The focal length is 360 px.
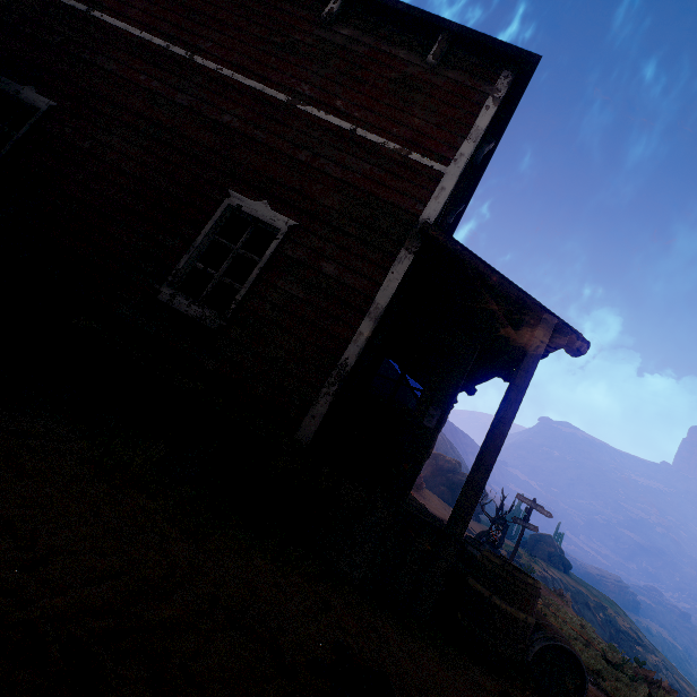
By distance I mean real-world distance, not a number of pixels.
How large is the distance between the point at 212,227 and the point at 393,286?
8.05 feet

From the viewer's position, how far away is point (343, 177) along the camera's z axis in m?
4.86

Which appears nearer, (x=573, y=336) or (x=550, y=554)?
(x=573, y=336)

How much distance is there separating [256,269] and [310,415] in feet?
6.31

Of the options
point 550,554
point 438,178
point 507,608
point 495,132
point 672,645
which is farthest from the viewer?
point 672,645

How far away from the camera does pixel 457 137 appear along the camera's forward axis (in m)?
5.02

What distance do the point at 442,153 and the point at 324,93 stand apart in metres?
1.96

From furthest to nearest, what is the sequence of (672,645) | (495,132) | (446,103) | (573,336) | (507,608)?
(672,645), (495,132), (446,103), (573,336), (507,608)

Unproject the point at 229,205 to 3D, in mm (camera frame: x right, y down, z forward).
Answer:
(-1575, -1883, 4759)

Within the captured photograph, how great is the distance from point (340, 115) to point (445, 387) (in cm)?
406

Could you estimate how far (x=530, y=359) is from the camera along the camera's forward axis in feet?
13.4

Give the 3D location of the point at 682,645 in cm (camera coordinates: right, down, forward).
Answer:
(6805, 6051, 7397)

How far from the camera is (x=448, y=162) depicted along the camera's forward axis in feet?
16.1

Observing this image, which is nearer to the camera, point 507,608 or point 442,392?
point 507,608

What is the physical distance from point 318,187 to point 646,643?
52905 mm

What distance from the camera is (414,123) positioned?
16.6ft

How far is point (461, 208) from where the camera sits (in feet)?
26.8

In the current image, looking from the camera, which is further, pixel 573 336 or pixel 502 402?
pixel 573 336

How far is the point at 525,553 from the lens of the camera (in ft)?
116

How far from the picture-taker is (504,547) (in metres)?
34.4

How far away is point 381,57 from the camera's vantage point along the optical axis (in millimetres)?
5378

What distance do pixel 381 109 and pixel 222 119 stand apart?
2266 mm

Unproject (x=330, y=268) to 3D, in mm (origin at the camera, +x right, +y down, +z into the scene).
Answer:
(-223, -999, 4536)
